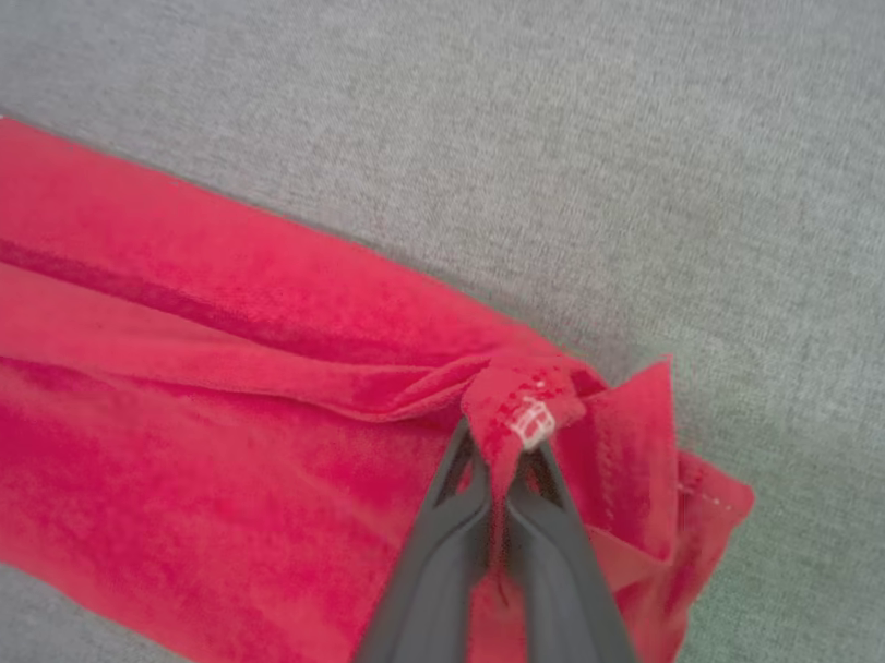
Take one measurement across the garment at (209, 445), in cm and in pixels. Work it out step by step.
True size ≈ 12.1 cm
Opposite edges: (140, 631), (293, 224)
Apparent size = √((293 - 140)² + (631 - 224)²) = 435 px
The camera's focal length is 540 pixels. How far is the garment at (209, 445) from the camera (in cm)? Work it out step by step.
Distance from the camera = focal length × true size / apparent size = 540 × 12.1 / 435 = 15.0 cm
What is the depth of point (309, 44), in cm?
18.3
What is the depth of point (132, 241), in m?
0.158
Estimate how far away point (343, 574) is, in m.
0.142
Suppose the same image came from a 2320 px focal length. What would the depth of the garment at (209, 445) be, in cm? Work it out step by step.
Distance from the camera = focal length × true size / apparent size = 2320 × 12.1 / 435 = 64.5 cm
